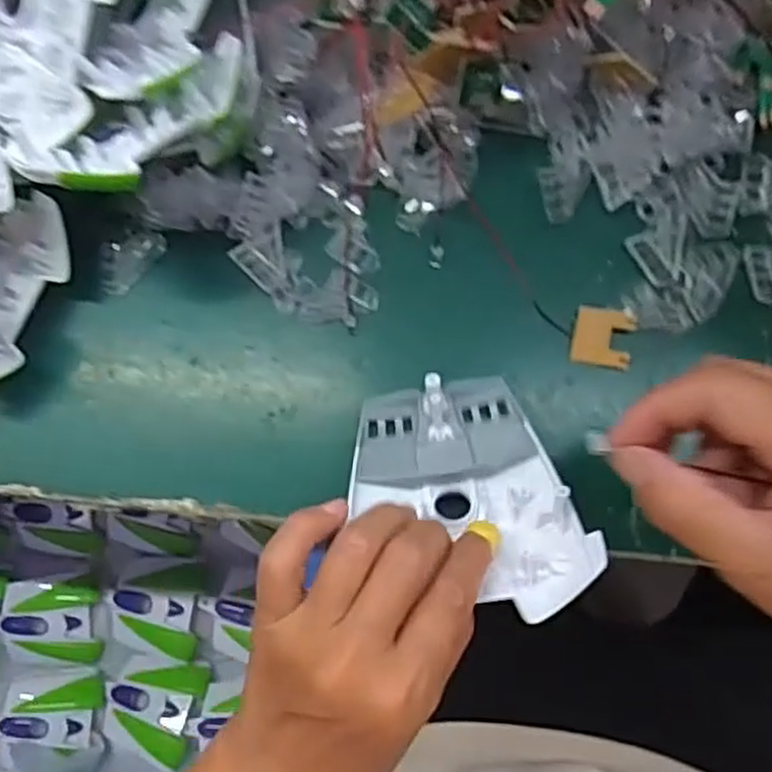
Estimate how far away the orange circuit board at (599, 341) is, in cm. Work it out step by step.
Opposite edges: (575, 319), (636, 329)
True span ≈ 2.9 cm
Span in the image = √((636 − 575)² + (329 − 319)²) = 62 px
Focal length ≈ 760 px
Depth = focal length × true span / span in the image = 760 × 2.9 / 62 = 35.5 cm
